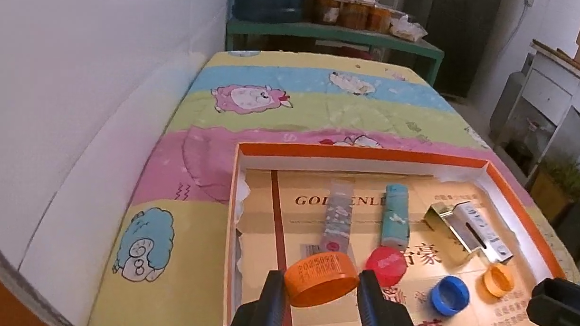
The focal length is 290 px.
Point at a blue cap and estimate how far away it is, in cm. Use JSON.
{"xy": [449, 297], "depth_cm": 20.3}
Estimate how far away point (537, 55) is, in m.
1.012
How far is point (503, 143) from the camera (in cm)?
140.1
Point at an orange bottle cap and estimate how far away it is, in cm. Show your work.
Pixel: (317, 279)
Edge pixels: (286, 289), (355, 267)
Span in the image = sqrt((355 - 286)**2 + (289 - 267)**2) = 72 px
True span ~ 2.8 cm
Distance from the camera = focal length * true span / span in the image = 290 * 2.8 / 72 = 11.3 cm
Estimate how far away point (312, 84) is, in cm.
47.3
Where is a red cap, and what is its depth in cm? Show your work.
Pixel: (385, 260)
Edge pixels: (374, 250), (400, 279)
Span in the image = sqrt((400 - 374)**2 + (279 - 250)**2) = 39 px
True span ~ 2.9 cm
Distance from the camera = focal length * true span / span in the image = 290 * 2.9 / 39 = 21.6 cm
